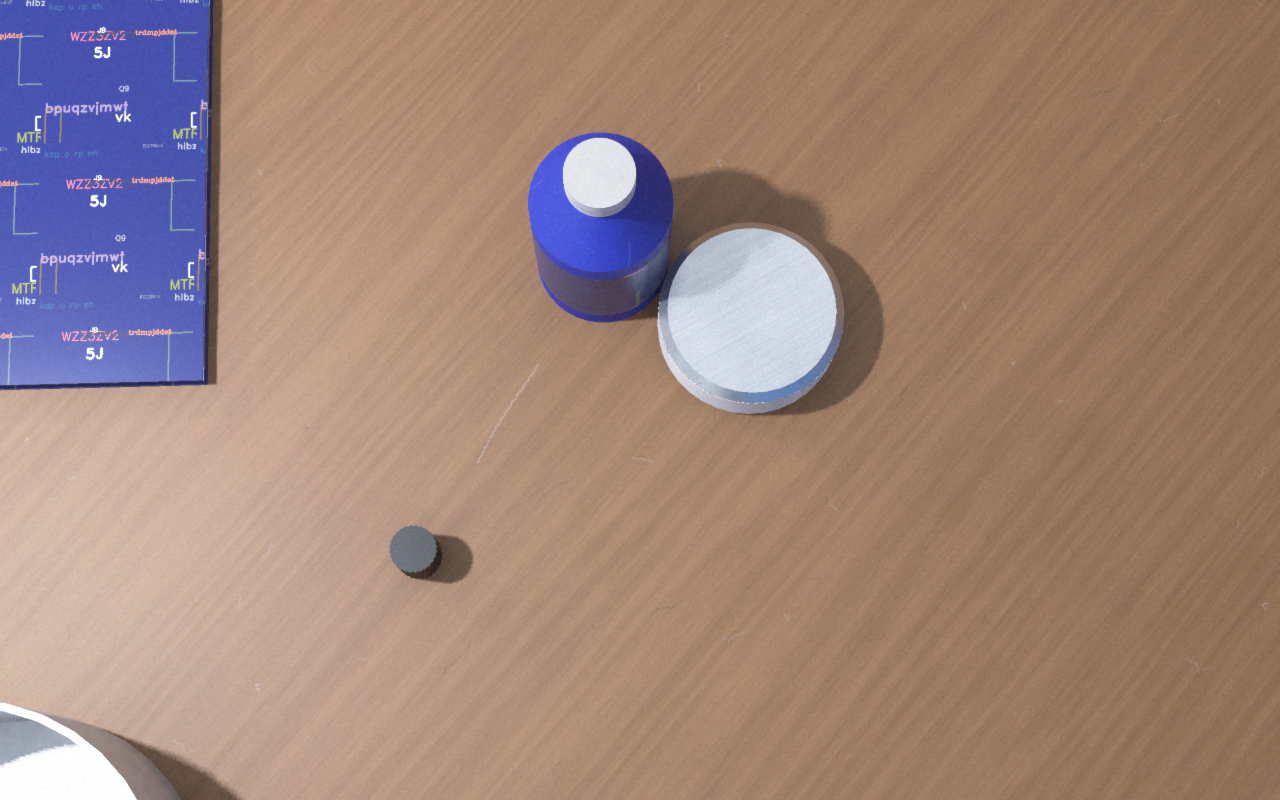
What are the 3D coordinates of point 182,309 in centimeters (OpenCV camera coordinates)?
(-21.3, -4.2, 92.9)

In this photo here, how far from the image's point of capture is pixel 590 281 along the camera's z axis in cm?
86.6

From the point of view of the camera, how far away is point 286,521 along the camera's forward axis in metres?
0.922

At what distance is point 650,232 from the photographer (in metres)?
0.846

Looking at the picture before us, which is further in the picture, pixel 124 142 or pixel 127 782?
pixel 124 142

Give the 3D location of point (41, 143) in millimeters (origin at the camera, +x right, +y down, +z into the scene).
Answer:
(-284, -122, 944)

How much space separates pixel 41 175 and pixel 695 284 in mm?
314

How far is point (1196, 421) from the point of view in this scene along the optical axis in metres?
0.934

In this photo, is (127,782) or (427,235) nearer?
(127,782)

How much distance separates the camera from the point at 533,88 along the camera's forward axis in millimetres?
963

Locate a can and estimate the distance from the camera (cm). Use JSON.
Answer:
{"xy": [750, 317], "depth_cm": 90.6}

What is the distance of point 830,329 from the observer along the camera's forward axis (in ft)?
2.970

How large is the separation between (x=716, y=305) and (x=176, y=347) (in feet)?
0.826

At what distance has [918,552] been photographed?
92.1 centimetres

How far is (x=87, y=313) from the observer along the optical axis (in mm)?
928

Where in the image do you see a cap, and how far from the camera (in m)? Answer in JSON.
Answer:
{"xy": [415, 552], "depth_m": 0.891}

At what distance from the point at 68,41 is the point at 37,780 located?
0.348m

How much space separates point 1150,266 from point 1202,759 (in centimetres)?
23.1
